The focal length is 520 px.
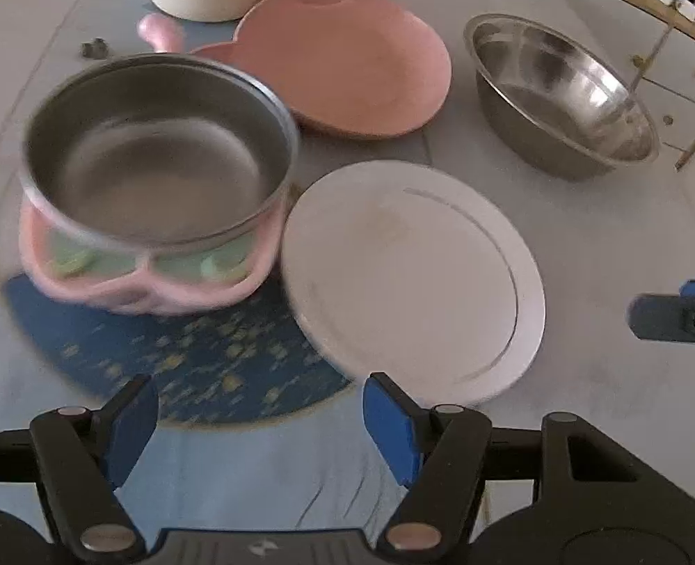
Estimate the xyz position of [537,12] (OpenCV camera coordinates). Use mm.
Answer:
(258, -339, 577)

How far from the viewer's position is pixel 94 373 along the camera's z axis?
0.216m

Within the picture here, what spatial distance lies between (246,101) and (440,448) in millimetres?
208

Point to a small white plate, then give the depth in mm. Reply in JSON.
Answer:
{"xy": [414, 277], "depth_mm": 295}

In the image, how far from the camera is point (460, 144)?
0.372m

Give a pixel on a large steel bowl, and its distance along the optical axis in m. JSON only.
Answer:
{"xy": [560, 103], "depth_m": 0.444}

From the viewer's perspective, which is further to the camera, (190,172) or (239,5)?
(239,5)

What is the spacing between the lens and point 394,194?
0.315 m

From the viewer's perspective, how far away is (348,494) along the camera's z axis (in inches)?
8.73

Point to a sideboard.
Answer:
[685,26]

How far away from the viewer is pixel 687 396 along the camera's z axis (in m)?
0.308

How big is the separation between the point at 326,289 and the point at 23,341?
0.155 metres

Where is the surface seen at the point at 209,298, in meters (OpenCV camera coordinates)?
(-0.049, 0.006, 0.181)

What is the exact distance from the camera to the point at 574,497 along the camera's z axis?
2.76 inches

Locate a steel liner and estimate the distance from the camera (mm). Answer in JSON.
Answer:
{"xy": [156, 186], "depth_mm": 245}

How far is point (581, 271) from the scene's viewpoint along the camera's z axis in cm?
33.7

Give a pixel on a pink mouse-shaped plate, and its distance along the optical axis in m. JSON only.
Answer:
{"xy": [344, 68], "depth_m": 0.383}

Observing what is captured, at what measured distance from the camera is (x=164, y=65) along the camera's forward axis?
0.780 ft

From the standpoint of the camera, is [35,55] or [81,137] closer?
[81,137]

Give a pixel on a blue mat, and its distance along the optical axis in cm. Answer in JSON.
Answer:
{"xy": [184, 360], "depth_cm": 23.3}

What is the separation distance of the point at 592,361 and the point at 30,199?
1.034 feet

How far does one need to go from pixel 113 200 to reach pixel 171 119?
0.055 m

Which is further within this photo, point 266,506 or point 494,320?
point 494,320
